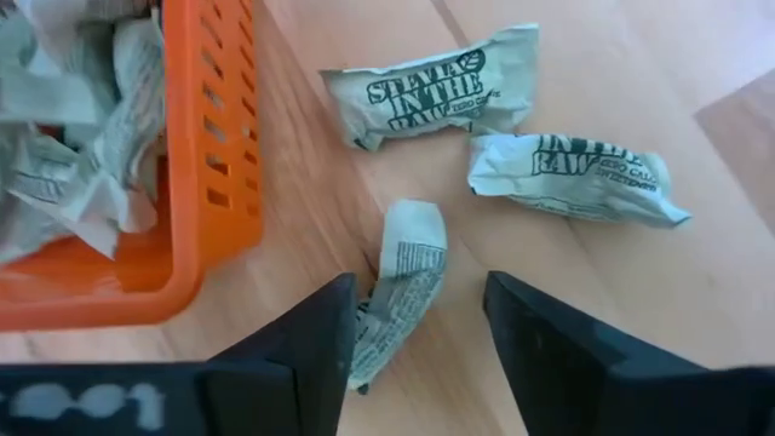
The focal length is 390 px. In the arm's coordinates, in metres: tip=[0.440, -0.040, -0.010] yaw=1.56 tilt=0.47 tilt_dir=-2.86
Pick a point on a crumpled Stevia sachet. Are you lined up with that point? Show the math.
Crumpled Stevia sachet: pixel (402, 281)
Where the gripper would land: (426, 290)
Offset right in the picture ≈ -0.006 m
Offset up in the picture ≈ 0.003 m
Picture right, in the arm's axes = (cos(yaw), sin(yaw)) = (cos(1.56), sin(1.56)) = (0.011, 1.000)
Picture up, in the arm's axes = (-sin(yaw), cos(yaw)) = (-1.000, 0.011)
Move = offset right × picture right + offset up × picture up = -0.006 × (0.011, 1.000) + 0.003 × (-1.000, 0.011) = (-0.003, -0.006) m
New position = tip + move = (0.440, -0.040) + (-0.003, -0.006) = (0.437, -0.046) m
Distance to move = √((-0.003)² + (-0.006)²) = 0.007 m
Lined up (within 0.02 m)? 0.007 < 0.02, so yes
